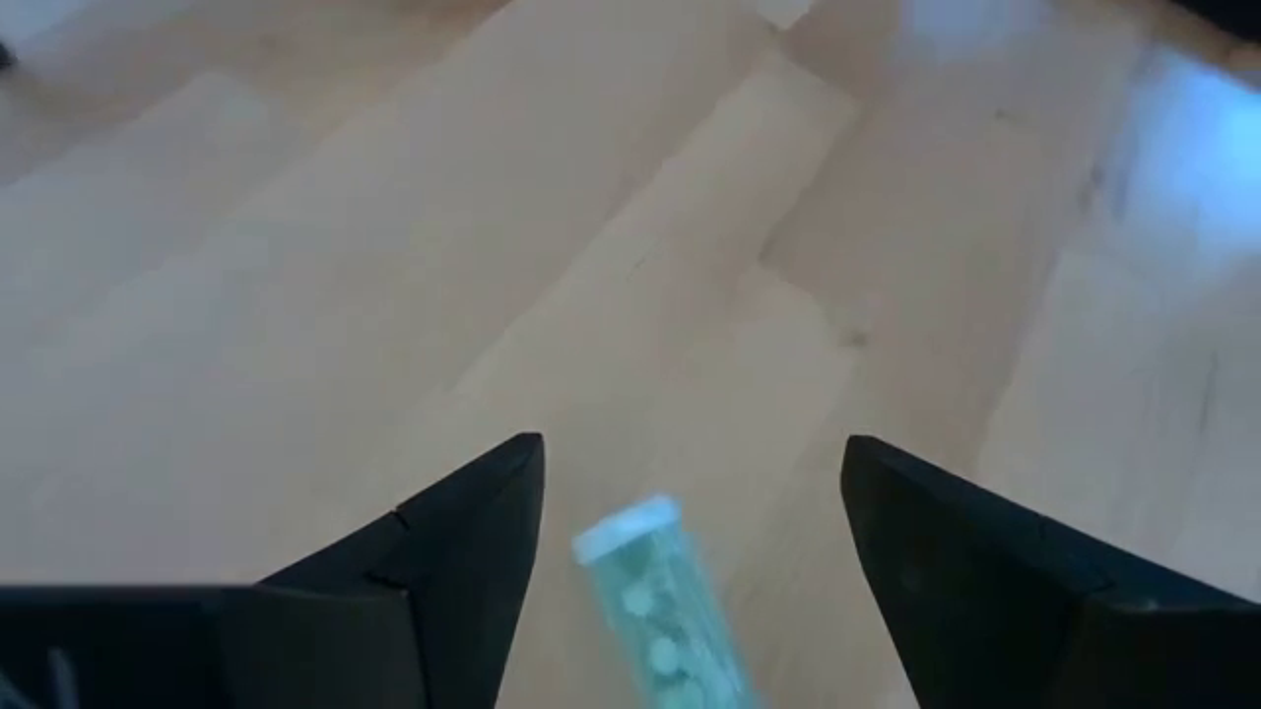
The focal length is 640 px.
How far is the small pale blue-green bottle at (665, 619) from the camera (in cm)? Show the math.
Physical span: about 2.6 cm
Edge pixels: (620, 638), (714, 599)
Span in the image = sqrt((714 - 620)^2 + (638 - 599)^2) = 102 px
Distance from the camera = focal length * physical span / span in the image = 640 * 2.6 / 102 = 16.3 cm
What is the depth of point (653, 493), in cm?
17.9
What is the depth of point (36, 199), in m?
0.186
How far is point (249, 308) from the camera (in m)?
0.183
